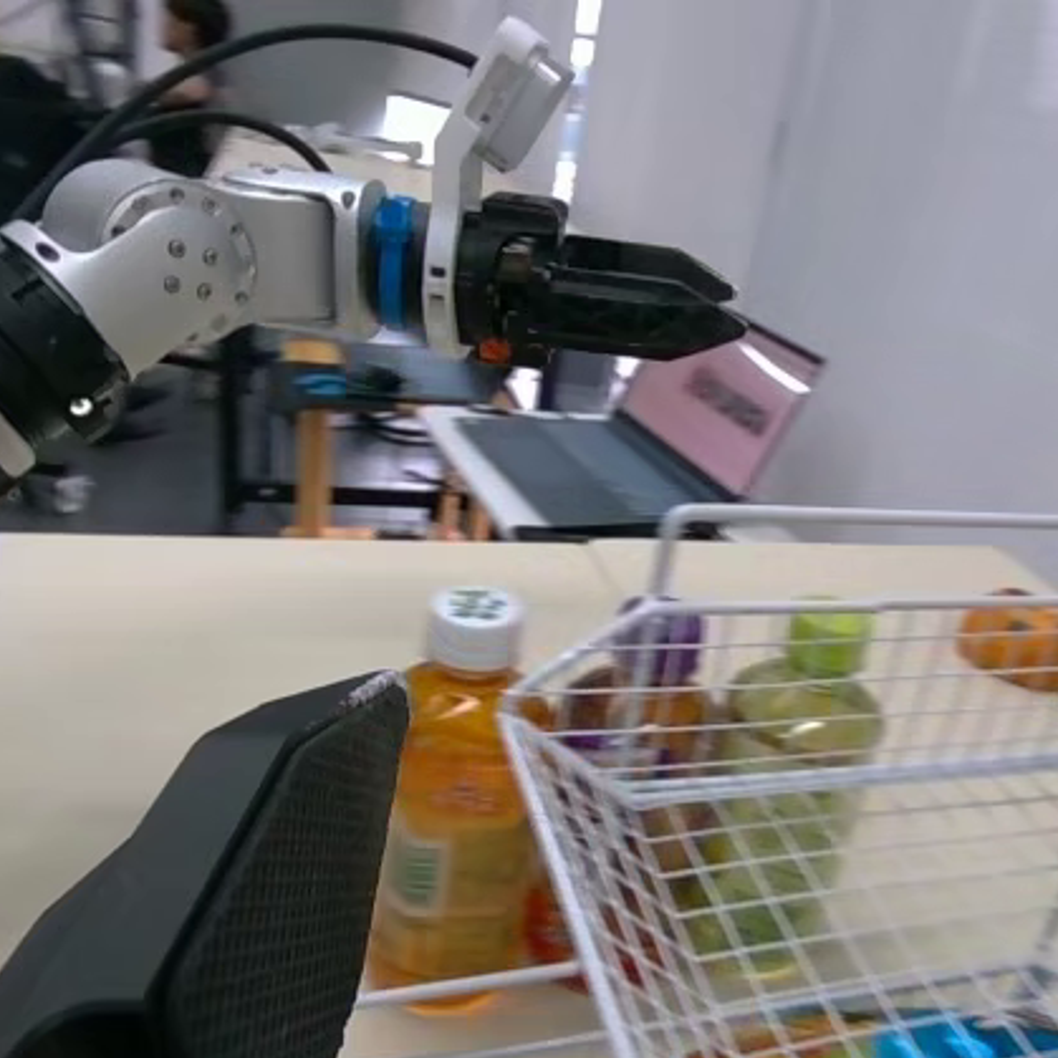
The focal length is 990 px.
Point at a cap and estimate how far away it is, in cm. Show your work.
Position in the image: (475, 624)
Edges: (427, 631), (521, 631)
Size in the image = 521 - 427 = 94 px
True size ≈ 2.9 cm
Depth = focal length × true size / size in the image = 990 × 2.9 / 94 = 30.5 cm
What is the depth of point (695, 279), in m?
0.40
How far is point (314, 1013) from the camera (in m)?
0.07
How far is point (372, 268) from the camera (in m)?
0.37
